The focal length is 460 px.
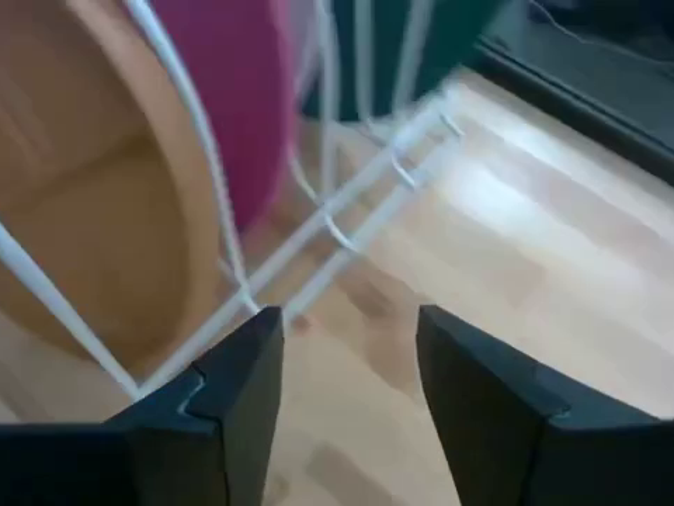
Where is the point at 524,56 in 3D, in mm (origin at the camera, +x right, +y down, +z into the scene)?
(162, -170, 398)

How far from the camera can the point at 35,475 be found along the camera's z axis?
0.034 metres

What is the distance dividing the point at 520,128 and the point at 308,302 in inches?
9.37

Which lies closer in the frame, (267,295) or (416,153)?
(267,295)

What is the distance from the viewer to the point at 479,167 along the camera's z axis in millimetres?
350

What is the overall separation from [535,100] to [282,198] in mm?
240

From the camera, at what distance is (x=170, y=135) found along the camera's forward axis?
0.152 metres

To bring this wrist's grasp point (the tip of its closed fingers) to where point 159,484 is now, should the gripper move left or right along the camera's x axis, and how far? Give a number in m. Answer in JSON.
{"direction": "left", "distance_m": 0.023}

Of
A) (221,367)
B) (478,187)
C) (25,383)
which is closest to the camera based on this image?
(221,367)

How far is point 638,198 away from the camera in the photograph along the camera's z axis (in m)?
0.360

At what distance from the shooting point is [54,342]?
23.1 centimetres

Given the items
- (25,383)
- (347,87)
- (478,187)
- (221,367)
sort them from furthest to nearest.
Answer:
(478,187) → (347,87) → (25,383) → (221,367)

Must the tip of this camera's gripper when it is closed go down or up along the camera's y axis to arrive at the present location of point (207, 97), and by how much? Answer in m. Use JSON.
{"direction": "up", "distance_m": 0.084}

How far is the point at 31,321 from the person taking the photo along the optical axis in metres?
0.224

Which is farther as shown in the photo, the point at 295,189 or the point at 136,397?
the point at 295,189

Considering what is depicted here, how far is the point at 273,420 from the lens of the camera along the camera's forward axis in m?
0.093

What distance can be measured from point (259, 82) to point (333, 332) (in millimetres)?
145

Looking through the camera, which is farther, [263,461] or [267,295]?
[267,295]

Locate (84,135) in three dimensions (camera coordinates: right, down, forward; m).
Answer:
(-0.097, -0.045, 0.172)

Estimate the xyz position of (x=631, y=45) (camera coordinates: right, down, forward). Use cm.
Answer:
(28.2, -19.9, 44.1)

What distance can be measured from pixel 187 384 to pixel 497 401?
47 mm

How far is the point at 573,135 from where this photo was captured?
38.4cm

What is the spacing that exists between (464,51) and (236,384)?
0.791 feet

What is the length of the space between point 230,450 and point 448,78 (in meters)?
0.253

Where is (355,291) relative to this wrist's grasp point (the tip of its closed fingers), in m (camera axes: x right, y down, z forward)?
(0.004, 0.006, 0.173)

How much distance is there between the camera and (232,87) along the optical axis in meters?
0.190

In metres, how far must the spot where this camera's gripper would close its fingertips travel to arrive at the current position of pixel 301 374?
0.154
